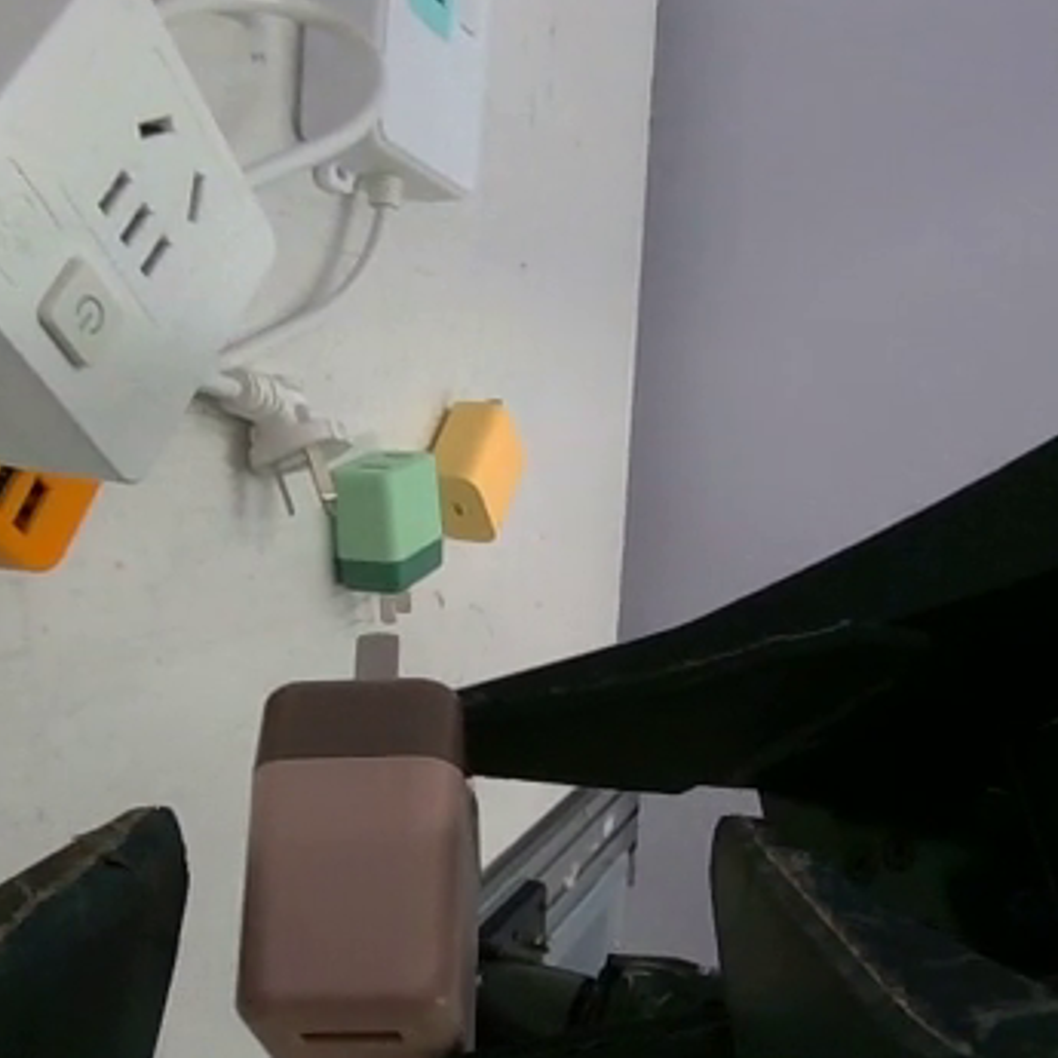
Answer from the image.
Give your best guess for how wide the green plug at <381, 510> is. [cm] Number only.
4.0

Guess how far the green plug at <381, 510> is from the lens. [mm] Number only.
428

